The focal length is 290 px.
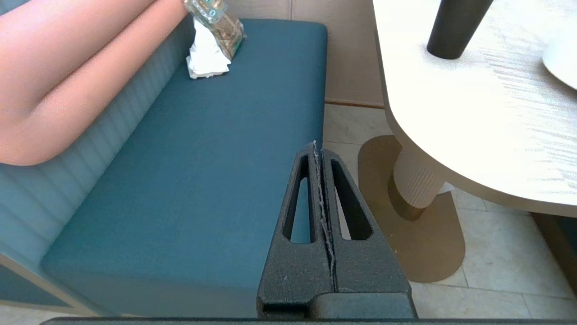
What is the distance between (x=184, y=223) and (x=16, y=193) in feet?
0.919

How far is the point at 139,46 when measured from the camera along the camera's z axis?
708 millimetres

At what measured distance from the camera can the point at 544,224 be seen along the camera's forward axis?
46.88 inches

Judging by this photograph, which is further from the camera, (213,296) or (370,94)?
(370,94)

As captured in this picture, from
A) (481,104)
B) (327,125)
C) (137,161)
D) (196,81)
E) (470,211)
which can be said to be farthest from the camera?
(327,125)

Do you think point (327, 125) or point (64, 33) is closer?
point (64, 33)

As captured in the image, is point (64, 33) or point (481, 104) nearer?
point (481, 104)

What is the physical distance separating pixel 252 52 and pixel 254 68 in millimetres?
120

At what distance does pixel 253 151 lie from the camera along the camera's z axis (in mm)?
750

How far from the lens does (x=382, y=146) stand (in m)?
1.479

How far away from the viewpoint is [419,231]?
117.0 cm

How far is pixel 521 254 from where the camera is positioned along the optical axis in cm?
113.7

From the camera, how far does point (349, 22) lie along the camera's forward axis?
4.517ft

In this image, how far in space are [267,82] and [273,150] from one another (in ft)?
1.040

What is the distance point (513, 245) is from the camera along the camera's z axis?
3.803 ft

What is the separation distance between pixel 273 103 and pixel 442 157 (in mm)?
621

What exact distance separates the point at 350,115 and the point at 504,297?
105.8 centimetres

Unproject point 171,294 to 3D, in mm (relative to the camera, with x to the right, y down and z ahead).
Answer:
(-237, 256, 586)

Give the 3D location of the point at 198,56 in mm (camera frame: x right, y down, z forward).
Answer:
(-293, -361, 950)

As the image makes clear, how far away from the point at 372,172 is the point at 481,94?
3.100 feet

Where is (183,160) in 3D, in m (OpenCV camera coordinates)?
(-0.261, -0.018, 0.724)

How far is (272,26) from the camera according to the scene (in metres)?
1.263

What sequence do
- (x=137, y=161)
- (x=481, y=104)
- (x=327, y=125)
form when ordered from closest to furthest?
(x=481, y=104) < (x=137, y=161) < (x=327, y=125)
